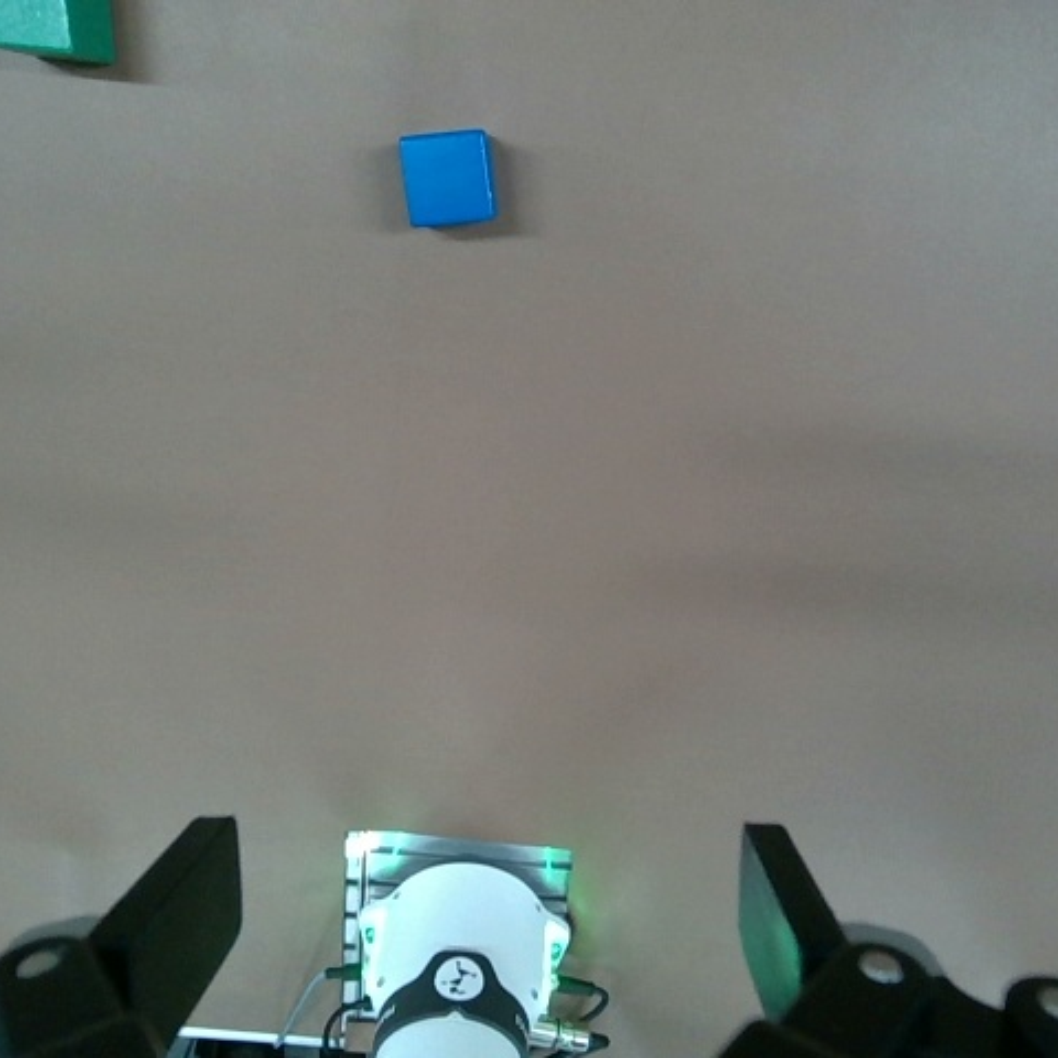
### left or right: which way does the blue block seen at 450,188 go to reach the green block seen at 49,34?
Left

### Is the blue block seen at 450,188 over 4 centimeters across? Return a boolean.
True

